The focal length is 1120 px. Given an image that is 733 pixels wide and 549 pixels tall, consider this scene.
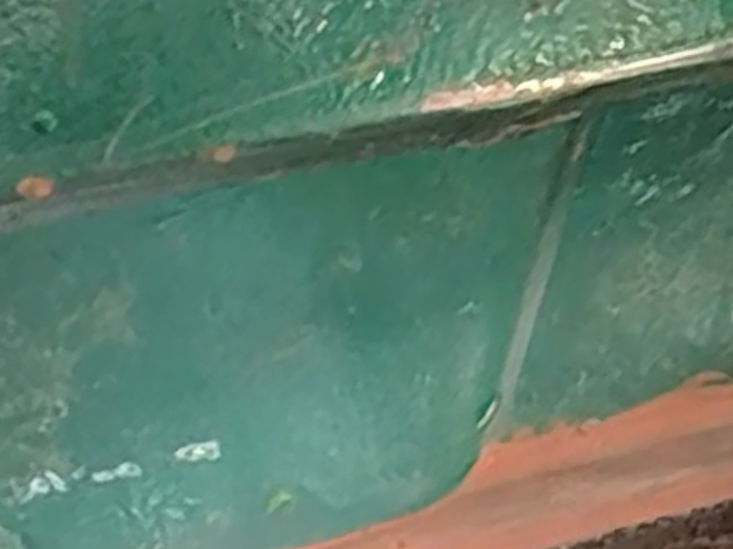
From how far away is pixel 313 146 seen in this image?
13.8 cm

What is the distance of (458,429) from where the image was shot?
11.02 inches

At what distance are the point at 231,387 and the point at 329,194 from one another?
5.6cm

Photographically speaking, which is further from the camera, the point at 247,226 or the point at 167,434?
the point at 167,434

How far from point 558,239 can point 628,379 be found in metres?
0.066

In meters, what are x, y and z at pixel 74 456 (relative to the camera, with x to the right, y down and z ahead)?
(-0.064, 0.040, 0.247)

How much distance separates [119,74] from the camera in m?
0.126

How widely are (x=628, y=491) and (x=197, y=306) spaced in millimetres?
179

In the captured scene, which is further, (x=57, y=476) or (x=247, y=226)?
(x=57, y=476)

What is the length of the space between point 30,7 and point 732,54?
0.292 feet

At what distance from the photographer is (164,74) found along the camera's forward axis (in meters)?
0.127

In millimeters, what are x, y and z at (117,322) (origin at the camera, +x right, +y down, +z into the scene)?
(-50, 10, 225)

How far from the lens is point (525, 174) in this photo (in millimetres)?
229

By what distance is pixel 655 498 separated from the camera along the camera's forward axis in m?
0.353

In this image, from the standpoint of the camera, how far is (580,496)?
1.136 ft

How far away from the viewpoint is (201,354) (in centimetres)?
23.8

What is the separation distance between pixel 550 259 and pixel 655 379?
0.071 meters

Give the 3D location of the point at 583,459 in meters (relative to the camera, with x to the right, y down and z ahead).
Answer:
(0.067, 0.057, 0.342)

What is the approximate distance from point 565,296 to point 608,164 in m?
0.041

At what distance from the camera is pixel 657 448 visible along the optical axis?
0.347 meters
